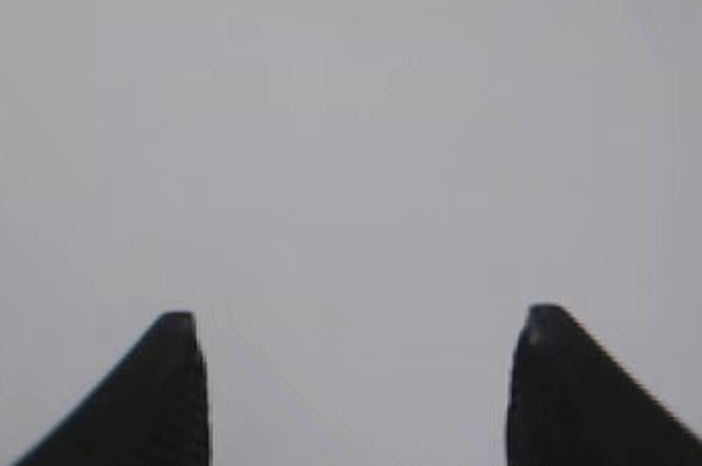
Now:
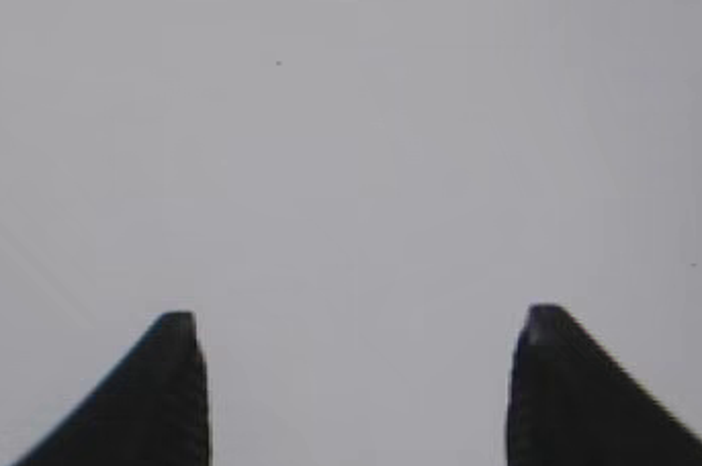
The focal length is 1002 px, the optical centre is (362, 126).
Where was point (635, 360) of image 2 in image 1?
[697, 292]
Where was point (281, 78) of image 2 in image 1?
[348, 25]
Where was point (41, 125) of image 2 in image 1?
[123, 74]
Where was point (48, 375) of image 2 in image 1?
[139, 306]
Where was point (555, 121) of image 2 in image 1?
[618, 62]
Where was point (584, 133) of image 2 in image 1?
[647, 73]
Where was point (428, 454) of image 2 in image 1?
[496, 380]
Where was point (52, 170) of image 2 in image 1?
[134, 116]
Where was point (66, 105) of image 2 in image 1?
[145, 54]
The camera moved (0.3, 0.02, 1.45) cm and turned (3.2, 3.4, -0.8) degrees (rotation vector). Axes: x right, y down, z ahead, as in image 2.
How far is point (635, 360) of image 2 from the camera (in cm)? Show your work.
In image 1: (697, 292)
Lens distortion: small
Corrected for the turn = (697, 292) rotated by (-3.2, -3.4, 0.8) degrees = (633, 351)
Parallax in y = 351 - 360 = -9 px, too small to triangulate
Depth by eye ≈ 35.9 cm
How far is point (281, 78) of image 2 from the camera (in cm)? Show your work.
In image 1: (348, 25)
Lens distortion: small
Corrected for the turn = (348, 25) rotated by (-3.2, -3.4, 0.8) degrees = (290, 81)
Parallax in x = 290 - 281 = 9 px, too small to triangulate
Depth by eye ≈ 42.9 cm
